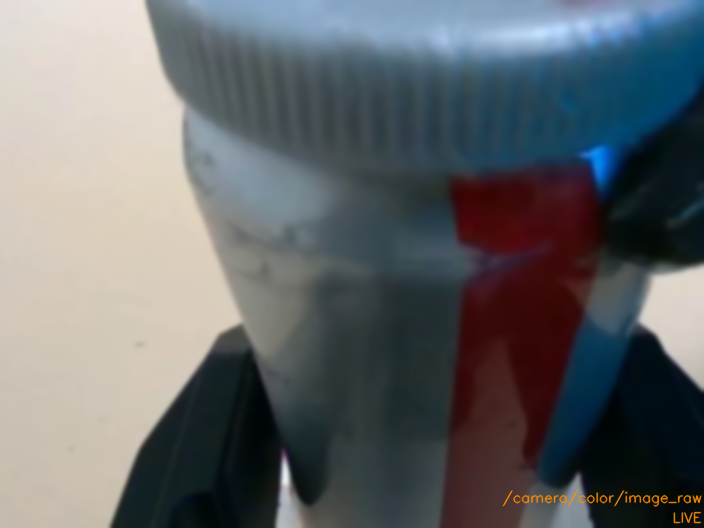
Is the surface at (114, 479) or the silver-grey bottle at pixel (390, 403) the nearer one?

silver-grey bottle at pixel (390, 403)

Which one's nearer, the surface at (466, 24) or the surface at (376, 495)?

surface at (466, 24)

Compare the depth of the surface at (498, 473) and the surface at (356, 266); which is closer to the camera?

surface at (356, 266)

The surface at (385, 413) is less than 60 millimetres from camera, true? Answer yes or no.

no

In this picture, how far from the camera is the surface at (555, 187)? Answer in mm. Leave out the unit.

63

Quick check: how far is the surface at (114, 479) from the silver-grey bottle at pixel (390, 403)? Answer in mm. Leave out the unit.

163

